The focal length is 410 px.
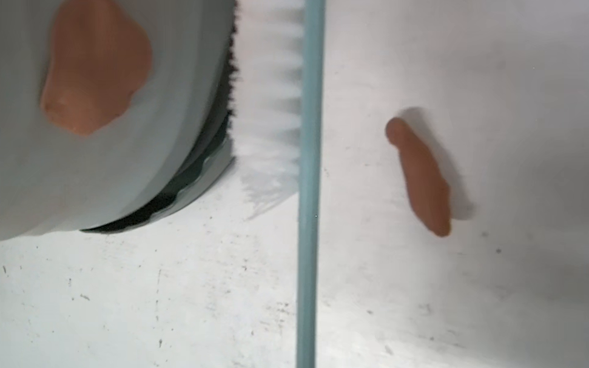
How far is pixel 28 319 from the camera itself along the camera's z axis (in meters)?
0.285

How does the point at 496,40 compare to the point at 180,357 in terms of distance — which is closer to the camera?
the point at 496,40

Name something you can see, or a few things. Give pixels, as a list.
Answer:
- brush [312, 132]

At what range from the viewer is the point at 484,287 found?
140mm

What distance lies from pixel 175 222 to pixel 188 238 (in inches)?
0.45

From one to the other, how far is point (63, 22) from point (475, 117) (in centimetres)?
13.0

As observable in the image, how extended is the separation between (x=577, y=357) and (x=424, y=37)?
0.358 ft

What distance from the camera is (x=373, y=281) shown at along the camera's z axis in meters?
0.159

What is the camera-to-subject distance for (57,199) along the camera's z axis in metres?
0.141

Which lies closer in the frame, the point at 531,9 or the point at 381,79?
the point at 531,9

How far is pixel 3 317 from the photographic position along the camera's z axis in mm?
301

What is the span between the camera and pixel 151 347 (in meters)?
0.223

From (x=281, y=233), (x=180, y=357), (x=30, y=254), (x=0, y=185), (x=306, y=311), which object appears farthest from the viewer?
(x=30, y=254)

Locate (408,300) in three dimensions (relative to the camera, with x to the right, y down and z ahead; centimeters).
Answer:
(4.2, 4.0, 15.2)

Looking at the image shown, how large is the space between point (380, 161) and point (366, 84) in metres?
0.028

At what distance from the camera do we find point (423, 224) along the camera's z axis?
0.145 meters

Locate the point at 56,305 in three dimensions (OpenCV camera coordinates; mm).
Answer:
(-156, 74, 268)

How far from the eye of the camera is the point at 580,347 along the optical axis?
0.127m
